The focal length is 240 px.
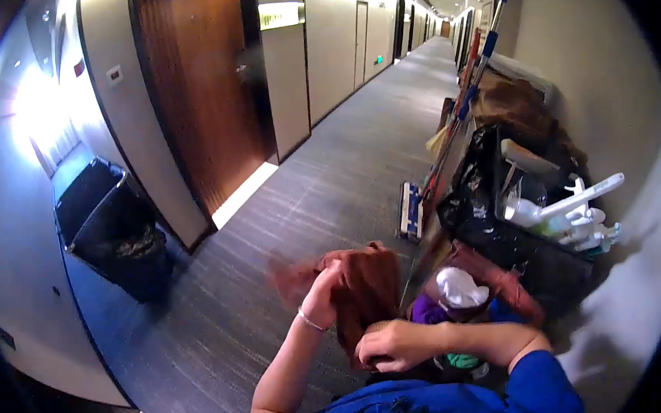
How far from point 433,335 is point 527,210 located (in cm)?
31.4

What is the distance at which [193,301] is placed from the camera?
4.122 feet

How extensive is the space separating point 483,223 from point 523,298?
0.889 feet

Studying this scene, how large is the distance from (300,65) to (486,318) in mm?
2199

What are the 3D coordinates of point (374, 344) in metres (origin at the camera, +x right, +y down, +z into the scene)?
(0.062, 0.195, 0.285)

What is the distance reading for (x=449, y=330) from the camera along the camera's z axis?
276 mm

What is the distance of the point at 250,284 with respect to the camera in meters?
1.365

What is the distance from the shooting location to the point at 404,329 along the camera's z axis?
0.955 feet

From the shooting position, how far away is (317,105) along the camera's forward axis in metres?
2.362

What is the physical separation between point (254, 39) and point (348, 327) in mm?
1855

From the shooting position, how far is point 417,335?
0.901ft

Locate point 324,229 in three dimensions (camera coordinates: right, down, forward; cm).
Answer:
(-4.4, 16.0, 166.1)

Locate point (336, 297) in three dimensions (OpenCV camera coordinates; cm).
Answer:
(1.0, 14.5, 35.5)

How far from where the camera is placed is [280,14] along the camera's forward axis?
134.5 centimetres

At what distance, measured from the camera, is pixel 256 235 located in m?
1.600

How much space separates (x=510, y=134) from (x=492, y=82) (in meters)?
0.329

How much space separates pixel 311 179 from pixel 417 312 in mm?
1509

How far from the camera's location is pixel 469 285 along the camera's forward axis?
1.598ft
